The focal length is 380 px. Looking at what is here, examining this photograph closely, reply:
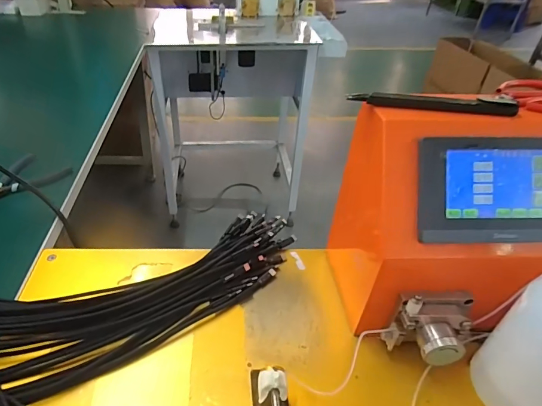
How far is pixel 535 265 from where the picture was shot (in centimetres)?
32.9

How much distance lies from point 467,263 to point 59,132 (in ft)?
5.253

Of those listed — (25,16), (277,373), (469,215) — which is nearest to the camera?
(277,373)

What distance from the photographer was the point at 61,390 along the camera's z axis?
0.996 ft

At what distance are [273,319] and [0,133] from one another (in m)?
1.600

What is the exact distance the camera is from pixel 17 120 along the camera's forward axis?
143.8 cm

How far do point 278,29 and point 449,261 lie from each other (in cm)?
121.5

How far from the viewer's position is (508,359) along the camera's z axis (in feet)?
1.021

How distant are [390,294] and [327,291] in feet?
0.295

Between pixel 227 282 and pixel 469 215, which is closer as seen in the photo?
pixel 469 215

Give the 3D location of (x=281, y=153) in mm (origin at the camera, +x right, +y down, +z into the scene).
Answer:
(41, -227, 1748)

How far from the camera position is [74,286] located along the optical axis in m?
0.395

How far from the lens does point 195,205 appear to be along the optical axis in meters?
1.619

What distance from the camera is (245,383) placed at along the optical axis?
33.2 centimetres

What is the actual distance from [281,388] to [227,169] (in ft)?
5.251

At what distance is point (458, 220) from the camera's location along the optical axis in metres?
0.321

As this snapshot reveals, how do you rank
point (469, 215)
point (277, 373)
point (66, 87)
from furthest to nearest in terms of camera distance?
point (66, 87), point (469, 215), point (277, 373)

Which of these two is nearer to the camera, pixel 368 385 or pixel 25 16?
pixel 368 385

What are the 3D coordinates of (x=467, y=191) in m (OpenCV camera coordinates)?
(0.155, -0.009, 0.320)

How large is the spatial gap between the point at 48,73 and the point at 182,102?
1392 millimetres

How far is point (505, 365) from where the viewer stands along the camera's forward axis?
1.030 ft

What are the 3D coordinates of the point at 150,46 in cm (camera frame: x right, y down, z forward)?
(-35.2, -45.4, 106.0)
